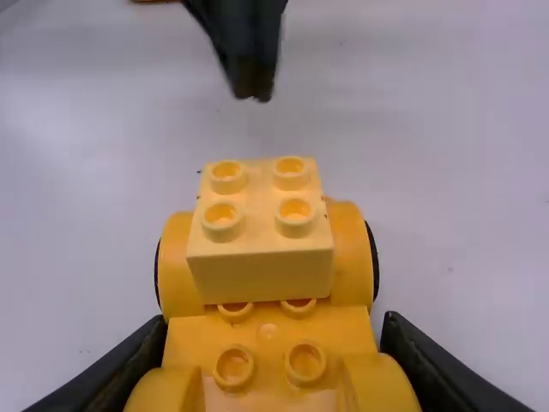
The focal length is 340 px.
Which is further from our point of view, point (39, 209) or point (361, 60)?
point (361, 60)

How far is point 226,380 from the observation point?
2.85 inches

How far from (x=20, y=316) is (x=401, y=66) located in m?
0.23

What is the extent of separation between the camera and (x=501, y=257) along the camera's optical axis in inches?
4.56

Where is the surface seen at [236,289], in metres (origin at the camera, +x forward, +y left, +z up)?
(0.077, 0.009, -0.018)

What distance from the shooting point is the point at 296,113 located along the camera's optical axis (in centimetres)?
18.1

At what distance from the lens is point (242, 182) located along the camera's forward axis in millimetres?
84

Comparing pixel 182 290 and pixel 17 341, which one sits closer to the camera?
pixel 182 290

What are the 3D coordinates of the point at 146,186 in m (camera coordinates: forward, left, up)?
(0.150, 0.058, 0.010)

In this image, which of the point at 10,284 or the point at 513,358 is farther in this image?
the point at 10,284

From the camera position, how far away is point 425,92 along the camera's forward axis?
189 millimetres

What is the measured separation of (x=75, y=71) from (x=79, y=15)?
0.410 ft

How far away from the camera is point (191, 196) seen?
0.14 m

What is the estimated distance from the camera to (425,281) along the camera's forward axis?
0.11m

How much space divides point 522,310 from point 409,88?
0.13m

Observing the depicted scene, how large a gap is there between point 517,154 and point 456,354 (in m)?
0.10

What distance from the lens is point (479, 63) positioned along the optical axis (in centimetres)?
20.7

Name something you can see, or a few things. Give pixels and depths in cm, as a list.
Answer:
- black wheel [375,262]: 9.4 cm
- paler yellow block [262,275]: 7.4 cm
